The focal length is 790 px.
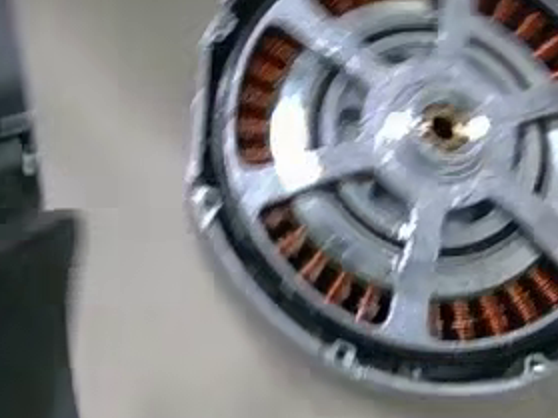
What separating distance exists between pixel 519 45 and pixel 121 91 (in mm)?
83

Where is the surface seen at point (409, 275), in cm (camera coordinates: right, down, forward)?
(2.4, 1.2, 14.7)

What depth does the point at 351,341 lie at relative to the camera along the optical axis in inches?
5.80

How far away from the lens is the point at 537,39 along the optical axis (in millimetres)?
155

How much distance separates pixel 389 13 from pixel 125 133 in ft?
0.20

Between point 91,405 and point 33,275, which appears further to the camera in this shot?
point 91,405

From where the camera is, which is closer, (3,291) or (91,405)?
(3,291)

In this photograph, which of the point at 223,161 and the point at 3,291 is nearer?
the point at 3,291

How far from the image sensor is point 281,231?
149 mm

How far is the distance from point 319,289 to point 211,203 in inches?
1.02

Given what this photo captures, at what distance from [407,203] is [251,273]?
3.2cm

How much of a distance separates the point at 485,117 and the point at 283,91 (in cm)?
3.9

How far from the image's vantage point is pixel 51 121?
163mm

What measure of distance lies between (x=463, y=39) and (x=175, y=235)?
0.07 metres

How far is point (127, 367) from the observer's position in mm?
155

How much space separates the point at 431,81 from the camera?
5.99 inches

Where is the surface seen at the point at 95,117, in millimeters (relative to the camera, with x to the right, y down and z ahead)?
(-39, -20, 166)

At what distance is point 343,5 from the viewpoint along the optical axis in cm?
15.6

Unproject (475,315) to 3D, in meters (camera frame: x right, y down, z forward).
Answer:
(0.036, 0.019, 0.148)

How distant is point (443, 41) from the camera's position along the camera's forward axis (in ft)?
0.51

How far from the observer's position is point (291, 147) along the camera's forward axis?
0.15 meters
